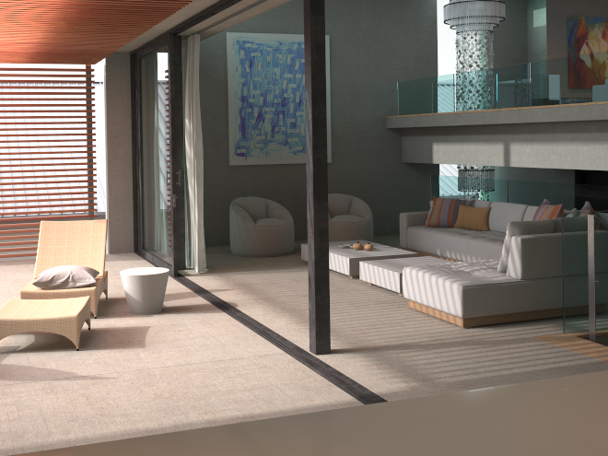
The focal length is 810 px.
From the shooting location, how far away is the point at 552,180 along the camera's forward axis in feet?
41.9

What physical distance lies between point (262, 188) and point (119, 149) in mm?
2317

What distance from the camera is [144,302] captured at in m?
7.74

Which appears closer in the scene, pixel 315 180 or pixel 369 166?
pixel 315 180

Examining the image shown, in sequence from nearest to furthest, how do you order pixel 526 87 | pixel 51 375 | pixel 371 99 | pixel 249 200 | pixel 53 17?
1. pixel 51 375
2. pixel 53 17
3. pixel 526 87
4. pixel 249 200
5. pixel 371 99

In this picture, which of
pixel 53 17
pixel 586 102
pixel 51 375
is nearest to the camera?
pixel 51 375

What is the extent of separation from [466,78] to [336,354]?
652 cm

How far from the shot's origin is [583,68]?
9.46m

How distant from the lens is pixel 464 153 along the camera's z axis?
12.0 m

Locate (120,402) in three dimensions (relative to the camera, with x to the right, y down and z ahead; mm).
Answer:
(-1164, 1096, 5226)

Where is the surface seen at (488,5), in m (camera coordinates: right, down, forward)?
(2.98, -3.58, 13.03)

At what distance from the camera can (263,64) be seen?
1252 centimetres

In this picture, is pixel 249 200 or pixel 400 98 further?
pixel 400 98

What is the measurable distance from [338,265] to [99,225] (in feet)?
9.33

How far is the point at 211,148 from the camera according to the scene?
40.6 feet

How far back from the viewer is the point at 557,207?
909 centimetres

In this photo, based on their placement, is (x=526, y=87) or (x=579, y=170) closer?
(x=526, y=87)

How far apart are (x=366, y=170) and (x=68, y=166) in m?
6.24

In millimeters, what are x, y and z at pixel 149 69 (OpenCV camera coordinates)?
(-2056, -2107, 10631)

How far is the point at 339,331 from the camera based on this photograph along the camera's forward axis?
275 inches

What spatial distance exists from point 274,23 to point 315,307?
24.4ft

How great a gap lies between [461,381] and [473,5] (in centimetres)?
912

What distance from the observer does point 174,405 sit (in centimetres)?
515
